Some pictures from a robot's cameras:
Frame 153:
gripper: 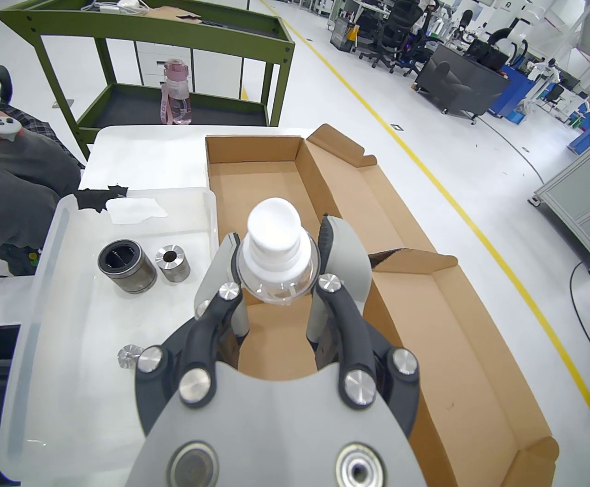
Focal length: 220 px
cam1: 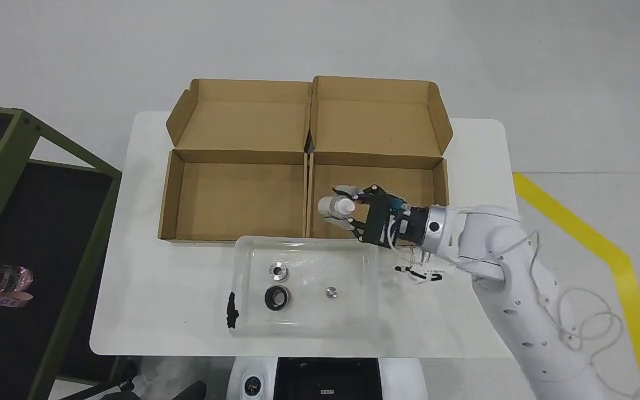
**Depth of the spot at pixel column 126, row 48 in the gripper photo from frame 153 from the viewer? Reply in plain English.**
I'd estimate 82.1 inches.

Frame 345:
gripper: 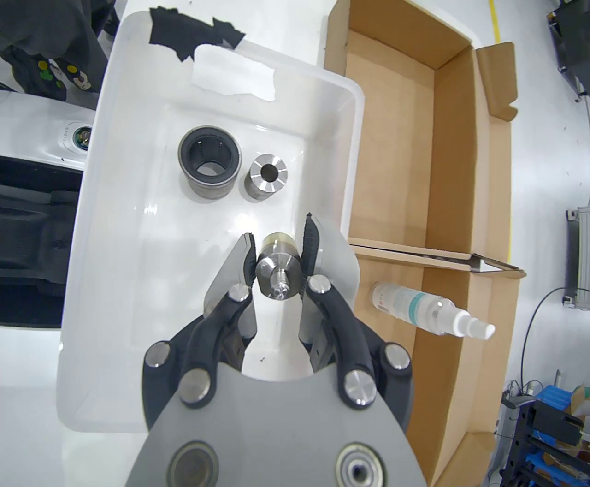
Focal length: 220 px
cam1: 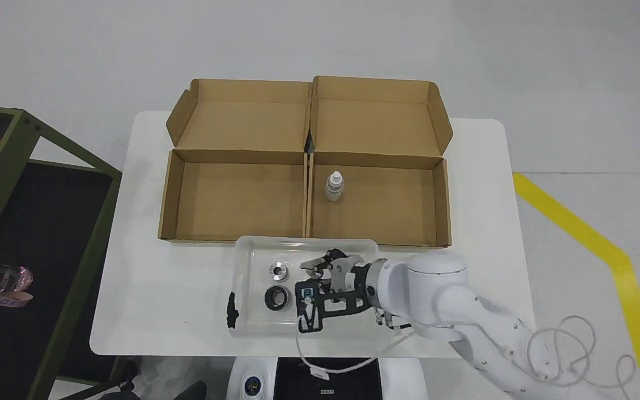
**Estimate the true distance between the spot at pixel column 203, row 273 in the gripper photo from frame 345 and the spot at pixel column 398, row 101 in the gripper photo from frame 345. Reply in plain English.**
approx 14.7 inches

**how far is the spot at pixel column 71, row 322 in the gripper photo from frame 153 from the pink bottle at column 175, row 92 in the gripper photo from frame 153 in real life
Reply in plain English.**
About 31.9 inches, straight-line.

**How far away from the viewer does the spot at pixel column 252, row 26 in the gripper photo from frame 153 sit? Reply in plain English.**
28.6 inches, roughly.

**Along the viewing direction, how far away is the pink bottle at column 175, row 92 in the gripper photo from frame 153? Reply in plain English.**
Somewhere near 30.4 inches.

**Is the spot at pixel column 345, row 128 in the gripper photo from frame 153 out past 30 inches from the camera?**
yep

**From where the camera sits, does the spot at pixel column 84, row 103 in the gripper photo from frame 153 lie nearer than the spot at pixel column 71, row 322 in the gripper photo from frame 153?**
nope

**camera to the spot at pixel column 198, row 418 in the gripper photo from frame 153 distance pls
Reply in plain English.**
Roughly 2.0 inches.

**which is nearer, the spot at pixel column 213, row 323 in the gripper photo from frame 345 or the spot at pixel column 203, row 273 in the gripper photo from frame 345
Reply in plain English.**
It's the spot at pixel column 213, row 323 in the gripper photo from frame 345.

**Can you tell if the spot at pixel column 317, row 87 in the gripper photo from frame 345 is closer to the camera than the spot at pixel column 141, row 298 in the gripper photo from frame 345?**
yep

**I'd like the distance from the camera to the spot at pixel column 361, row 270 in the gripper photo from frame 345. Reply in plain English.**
Estimated at 12.0 inches.

